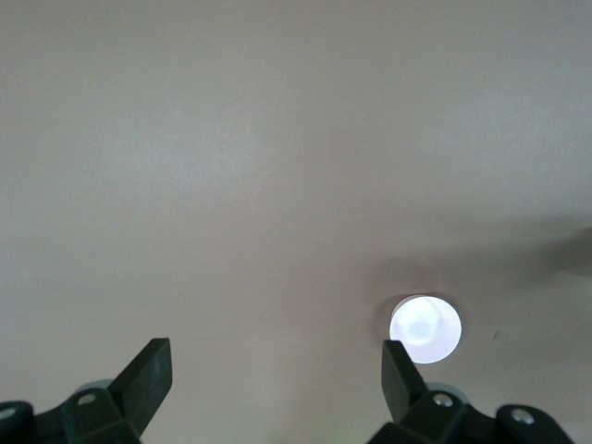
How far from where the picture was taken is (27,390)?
684 mm

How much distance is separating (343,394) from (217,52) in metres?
0.635

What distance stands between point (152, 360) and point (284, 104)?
0.521 meters

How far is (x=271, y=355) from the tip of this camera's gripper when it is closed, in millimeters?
517

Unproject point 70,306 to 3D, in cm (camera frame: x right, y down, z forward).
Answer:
(-41.9, 14.8, 65.3)

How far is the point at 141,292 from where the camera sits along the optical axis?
644 millimetres

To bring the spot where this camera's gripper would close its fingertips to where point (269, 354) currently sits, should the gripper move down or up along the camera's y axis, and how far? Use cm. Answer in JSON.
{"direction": "down", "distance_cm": 17.2}

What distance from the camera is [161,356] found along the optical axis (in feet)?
0.467

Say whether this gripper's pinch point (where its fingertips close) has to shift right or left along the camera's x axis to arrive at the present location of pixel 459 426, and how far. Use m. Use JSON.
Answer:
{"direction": "right", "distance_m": 0.054}

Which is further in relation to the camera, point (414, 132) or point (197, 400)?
point (197, 400)

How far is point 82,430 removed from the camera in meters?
0.093

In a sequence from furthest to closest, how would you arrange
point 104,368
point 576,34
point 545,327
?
point 104,368, point 545,327, point 576,34

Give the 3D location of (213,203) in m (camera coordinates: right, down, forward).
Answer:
(-0.147, -0.039, 0.616)

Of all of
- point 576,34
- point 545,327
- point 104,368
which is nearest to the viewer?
point 576,34

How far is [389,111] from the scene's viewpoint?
1.912 ft

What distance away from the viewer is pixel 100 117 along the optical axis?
0.604m

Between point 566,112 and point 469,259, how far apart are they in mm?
279

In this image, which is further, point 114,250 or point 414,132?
point 114,250

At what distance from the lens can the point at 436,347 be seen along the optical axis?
2.034 feet

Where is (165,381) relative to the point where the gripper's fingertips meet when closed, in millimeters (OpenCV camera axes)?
(-45, 2, -18)

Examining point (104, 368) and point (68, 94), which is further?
point (104, 368)

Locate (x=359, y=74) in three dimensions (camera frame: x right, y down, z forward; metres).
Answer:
(0.098, -0.245, 0.577)

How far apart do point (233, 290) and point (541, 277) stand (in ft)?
1.755

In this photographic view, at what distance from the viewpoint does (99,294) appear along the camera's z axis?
0.648m

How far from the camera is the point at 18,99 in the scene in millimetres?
606

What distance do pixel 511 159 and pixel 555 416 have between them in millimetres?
471

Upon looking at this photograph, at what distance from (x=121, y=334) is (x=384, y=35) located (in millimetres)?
690
